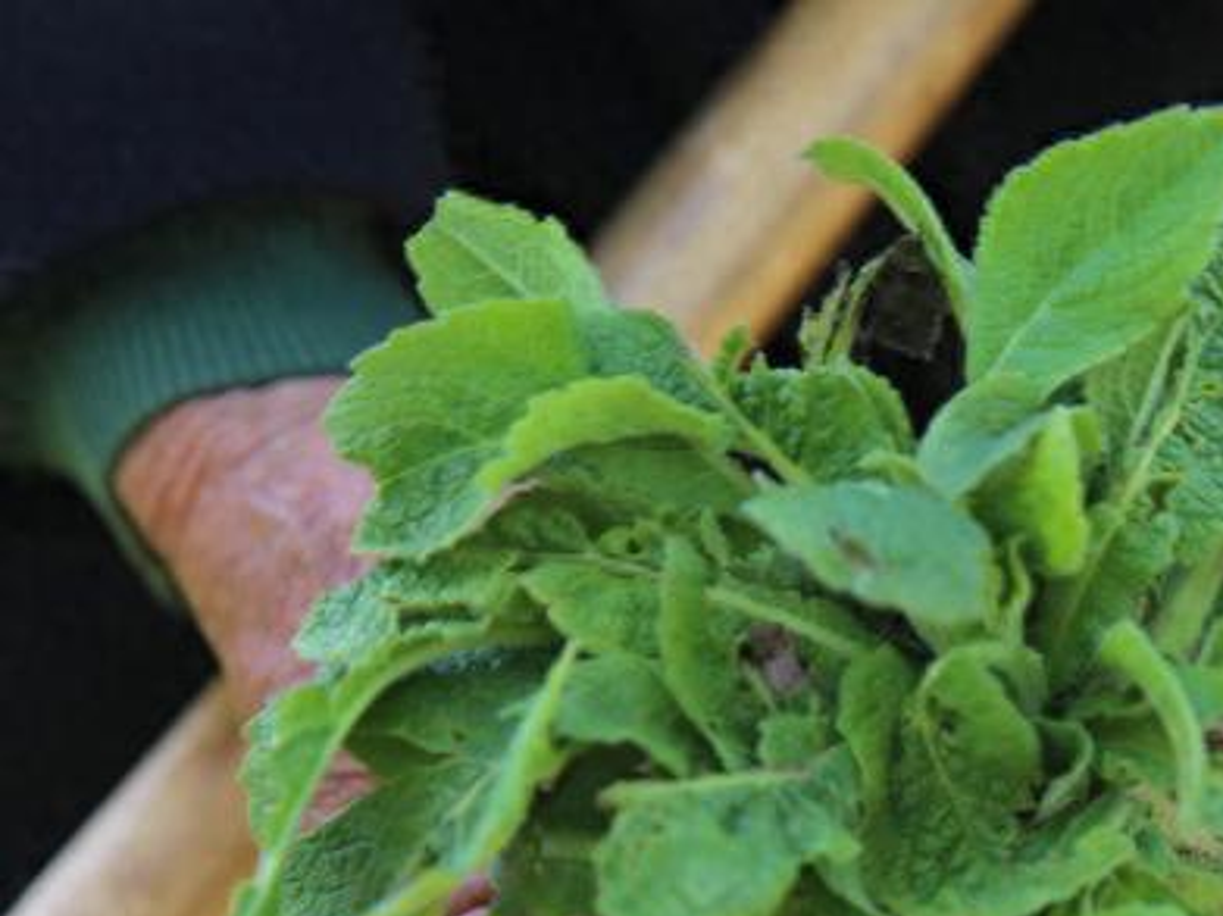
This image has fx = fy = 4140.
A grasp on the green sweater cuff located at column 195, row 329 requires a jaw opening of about 4.0 in.
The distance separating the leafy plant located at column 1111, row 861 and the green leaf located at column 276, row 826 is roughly 5.9 in.
